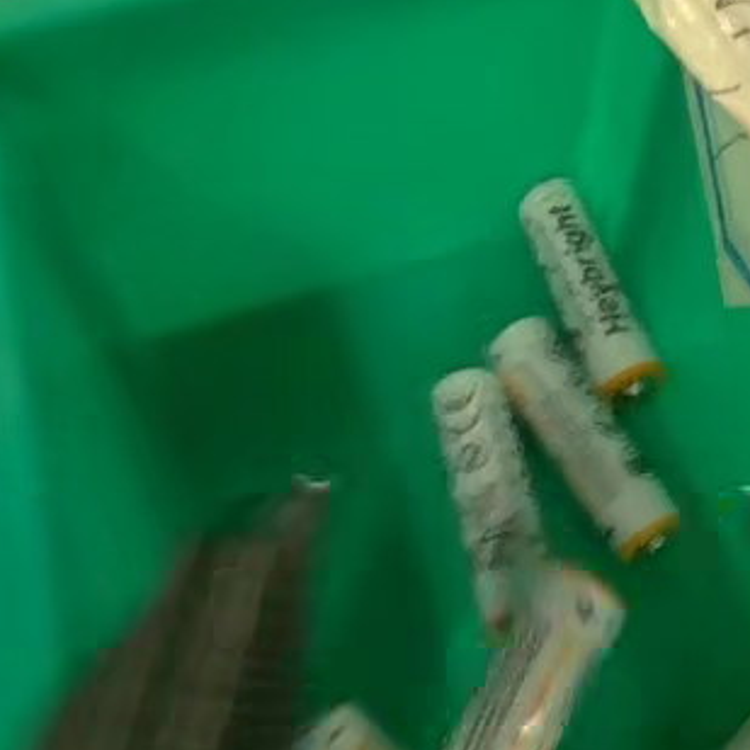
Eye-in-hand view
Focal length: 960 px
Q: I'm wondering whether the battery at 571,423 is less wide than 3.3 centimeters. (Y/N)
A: Y
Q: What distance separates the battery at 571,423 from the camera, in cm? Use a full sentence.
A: In this image, the depth of the battery at 571,423 is roughly 19.4 centimeters.
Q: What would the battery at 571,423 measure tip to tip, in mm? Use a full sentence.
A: The longest visible dimension of the battery at 571,423 is 56 millimeters.
